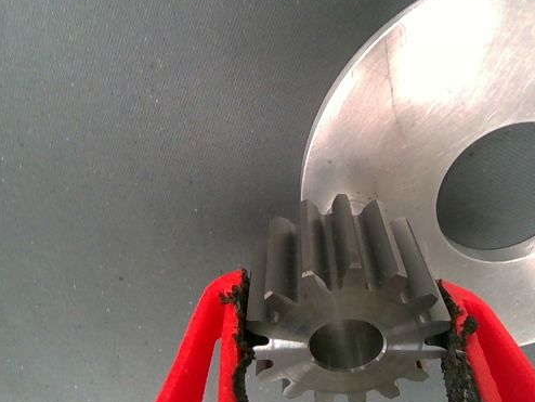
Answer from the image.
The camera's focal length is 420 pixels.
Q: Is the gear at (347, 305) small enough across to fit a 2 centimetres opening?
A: no
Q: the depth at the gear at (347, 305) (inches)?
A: 3.1 inches from the camera.
